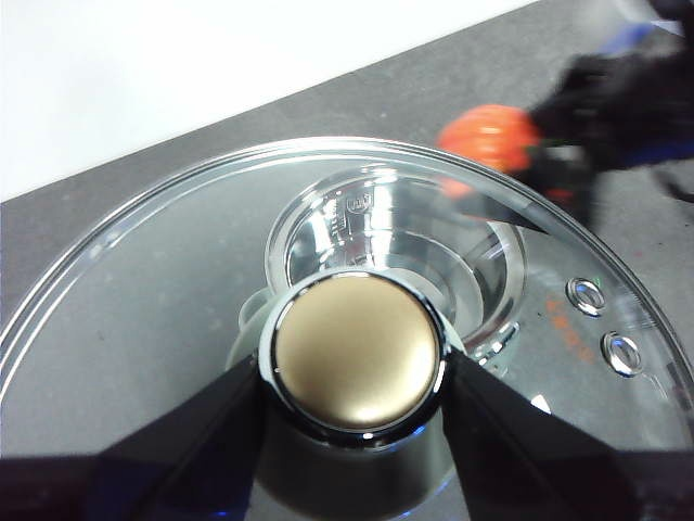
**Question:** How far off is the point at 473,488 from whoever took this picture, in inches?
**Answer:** 4.0

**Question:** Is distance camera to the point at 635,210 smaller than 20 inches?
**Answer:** no

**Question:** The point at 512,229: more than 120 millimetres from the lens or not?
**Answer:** yes

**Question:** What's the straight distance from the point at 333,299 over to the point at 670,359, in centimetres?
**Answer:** 12.4

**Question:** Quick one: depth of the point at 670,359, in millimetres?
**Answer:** 165

